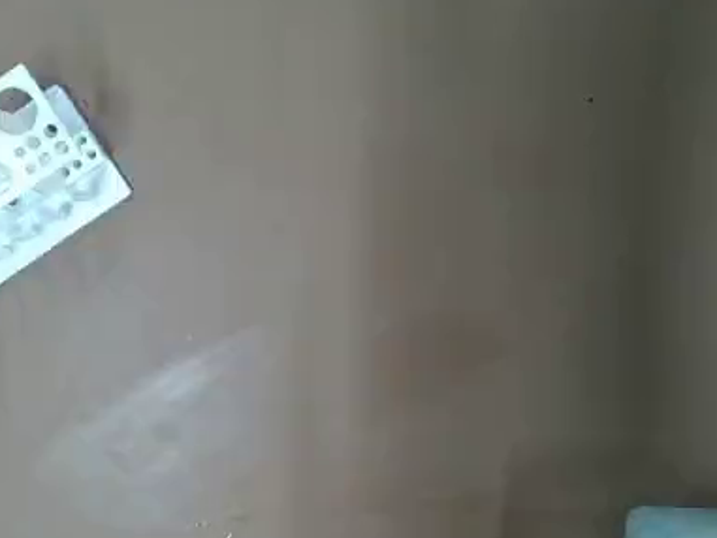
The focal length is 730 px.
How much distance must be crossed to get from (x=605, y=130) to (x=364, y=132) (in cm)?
19.5

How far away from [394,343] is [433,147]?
0.163m

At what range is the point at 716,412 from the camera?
657mm

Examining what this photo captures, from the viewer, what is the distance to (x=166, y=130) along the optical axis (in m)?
0.585

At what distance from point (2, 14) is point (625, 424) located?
24.19 inches

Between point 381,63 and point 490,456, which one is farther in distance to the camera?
point 490,456

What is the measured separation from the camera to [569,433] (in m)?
0.645

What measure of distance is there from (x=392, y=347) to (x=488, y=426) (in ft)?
0.363

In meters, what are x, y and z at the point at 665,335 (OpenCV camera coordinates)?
(0.260, 0.059, 0.646)

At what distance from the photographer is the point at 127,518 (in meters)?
0.610

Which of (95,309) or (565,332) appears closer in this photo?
(95,309)

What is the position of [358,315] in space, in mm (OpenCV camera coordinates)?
(-1, 40, 615)

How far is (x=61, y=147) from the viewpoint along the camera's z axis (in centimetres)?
48.7

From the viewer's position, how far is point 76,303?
58.9 centimetres

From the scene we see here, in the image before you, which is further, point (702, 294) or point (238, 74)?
point (702, 294)

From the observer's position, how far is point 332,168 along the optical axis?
0.602 m

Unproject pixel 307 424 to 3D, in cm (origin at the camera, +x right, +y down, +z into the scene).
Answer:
(-4.4, 13.4, 61.9)

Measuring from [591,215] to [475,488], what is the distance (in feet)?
0.828

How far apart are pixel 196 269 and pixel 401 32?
0.812 feet

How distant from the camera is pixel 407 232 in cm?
61.3

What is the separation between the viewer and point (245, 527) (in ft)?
2.042
